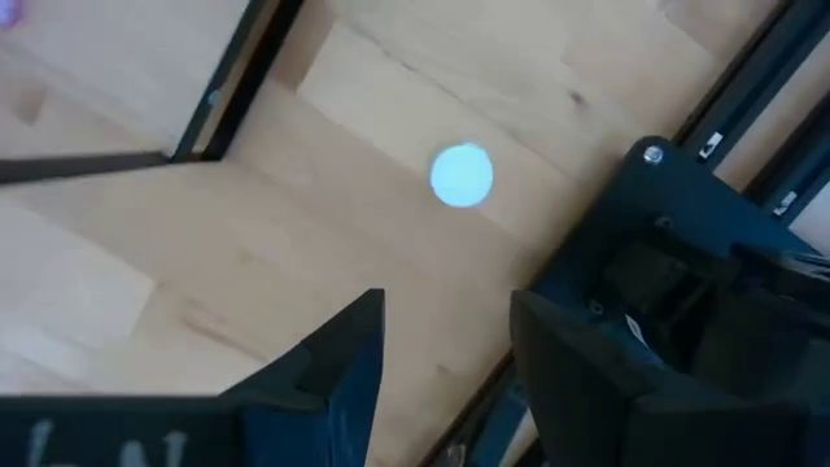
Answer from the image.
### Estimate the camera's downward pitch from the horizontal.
about 76°

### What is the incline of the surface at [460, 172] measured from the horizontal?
about 4°

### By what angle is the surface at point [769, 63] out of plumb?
about 72°

